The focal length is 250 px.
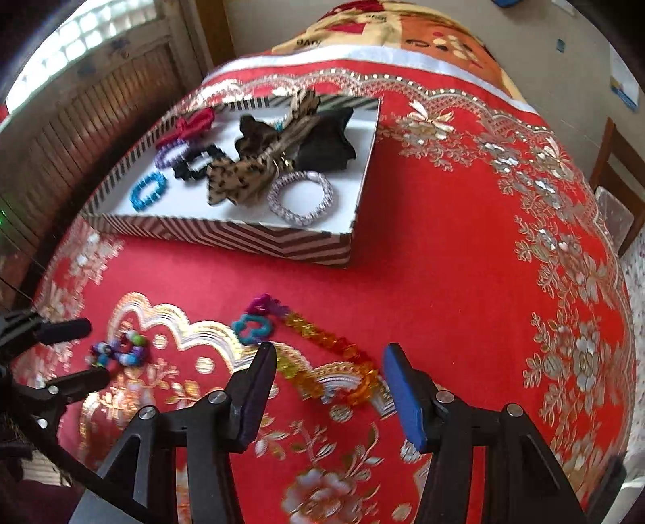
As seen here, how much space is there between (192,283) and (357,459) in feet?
0.54

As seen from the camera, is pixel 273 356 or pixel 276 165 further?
pixel 276 165

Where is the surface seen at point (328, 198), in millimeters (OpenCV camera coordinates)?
(3, -68, 183)

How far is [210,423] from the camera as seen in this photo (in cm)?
6.2

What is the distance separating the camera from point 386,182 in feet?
0.67

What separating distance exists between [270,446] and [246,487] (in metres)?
0.03

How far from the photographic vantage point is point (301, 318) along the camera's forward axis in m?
0.15

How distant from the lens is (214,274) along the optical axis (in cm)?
17.1

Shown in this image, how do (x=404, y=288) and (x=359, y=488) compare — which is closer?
(x=359, y=488)

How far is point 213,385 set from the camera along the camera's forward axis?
135mm

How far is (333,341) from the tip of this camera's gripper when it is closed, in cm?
1.2

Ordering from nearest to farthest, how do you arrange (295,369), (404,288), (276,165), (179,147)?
1. (295,369)
2. (404,288)
3. (276,165)
4. (179,147)

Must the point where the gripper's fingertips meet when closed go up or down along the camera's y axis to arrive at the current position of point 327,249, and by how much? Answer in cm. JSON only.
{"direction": "up", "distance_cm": 5.8}

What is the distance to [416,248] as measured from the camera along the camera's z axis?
0.17m

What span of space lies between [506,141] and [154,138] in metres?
0.53

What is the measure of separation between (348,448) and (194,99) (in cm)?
59.7

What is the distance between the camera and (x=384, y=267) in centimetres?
16.4

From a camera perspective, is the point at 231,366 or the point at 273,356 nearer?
the point at 273,356

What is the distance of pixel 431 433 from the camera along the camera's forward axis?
63 mm

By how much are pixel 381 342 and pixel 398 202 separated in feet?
0.38

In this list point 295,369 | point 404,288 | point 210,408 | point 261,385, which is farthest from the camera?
point 404,288

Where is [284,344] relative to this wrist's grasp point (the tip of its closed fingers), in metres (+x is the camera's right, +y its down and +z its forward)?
(-0.025, -0.002, 0.016)

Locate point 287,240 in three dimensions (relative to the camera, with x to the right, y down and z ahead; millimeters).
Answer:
(-22, -27, 147)

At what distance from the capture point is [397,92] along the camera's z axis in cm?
27.9

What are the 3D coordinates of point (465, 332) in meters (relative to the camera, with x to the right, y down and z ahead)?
(0.090, 0.030, 0.139)

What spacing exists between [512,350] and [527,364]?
0.02 m

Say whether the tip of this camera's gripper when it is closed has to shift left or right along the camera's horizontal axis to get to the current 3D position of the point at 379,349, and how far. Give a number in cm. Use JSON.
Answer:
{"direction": "right", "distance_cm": 3.1}
